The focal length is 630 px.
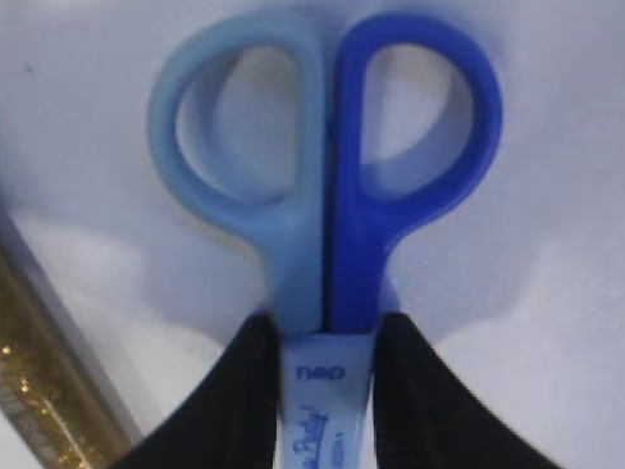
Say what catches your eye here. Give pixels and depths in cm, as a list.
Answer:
- scissors (325, 135): 9.0 cm
- gold colored glue (7, 328): 10.5 cm

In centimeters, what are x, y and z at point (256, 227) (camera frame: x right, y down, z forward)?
(-0.9, -0.1, 9.7)

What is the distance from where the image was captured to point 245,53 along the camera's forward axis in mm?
87

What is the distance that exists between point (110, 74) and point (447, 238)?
5.8cm

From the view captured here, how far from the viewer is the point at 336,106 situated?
88 mm

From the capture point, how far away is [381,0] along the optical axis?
8.5cm

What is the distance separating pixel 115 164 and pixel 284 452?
0.190 ft

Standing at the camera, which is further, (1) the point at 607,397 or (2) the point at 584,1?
(1) the point at 607,397

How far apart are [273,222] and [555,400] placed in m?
0.066

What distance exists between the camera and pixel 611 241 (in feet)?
0.340

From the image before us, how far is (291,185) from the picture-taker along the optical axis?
0.318ft

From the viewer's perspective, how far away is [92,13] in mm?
87

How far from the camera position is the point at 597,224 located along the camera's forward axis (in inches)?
4.01

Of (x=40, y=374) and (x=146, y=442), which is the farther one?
(x=40, y=374)

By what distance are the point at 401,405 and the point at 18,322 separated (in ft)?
0.208

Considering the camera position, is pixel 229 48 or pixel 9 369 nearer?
pixel 229 48

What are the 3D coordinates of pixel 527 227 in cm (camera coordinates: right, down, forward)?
(3.5, -0.1, 10.2)

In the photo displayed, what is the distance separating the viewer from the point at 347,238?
0.323 feet
